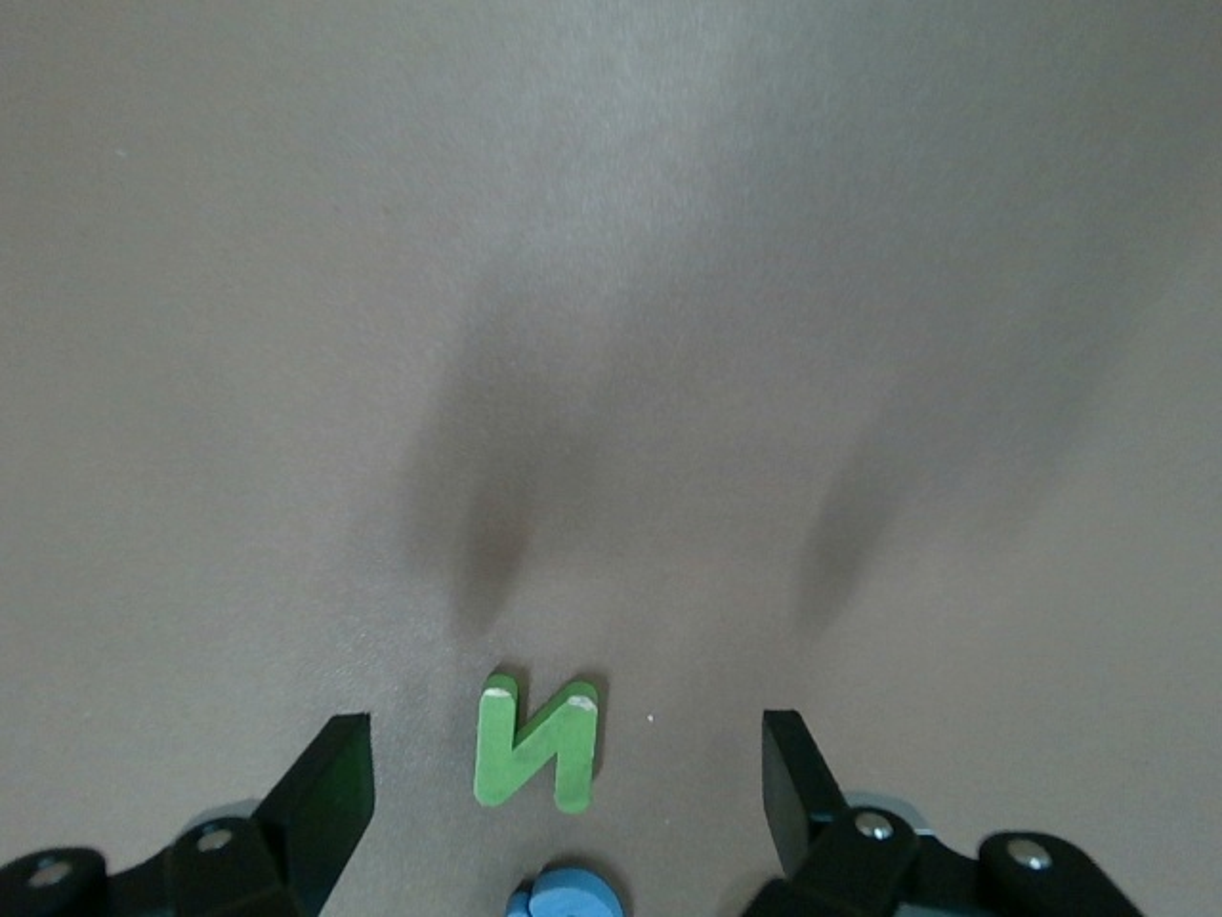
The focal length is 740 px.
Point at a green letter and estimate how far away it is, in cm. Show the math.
Location: (562, 734)
Opposite edges: (479, 739), (595, 748)
Apparent span = √((595 - 479)² + (748 - 739)²) = 116 px
Actual span ≈ 3.0 cm
Depth = focal length · actual span / apparent span = 740 · 3.0 / 116 = 19.1 cm
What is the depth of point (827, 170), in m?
0.172
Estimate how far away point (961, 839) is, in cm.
19.7
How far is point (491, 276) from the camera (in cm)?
17.6
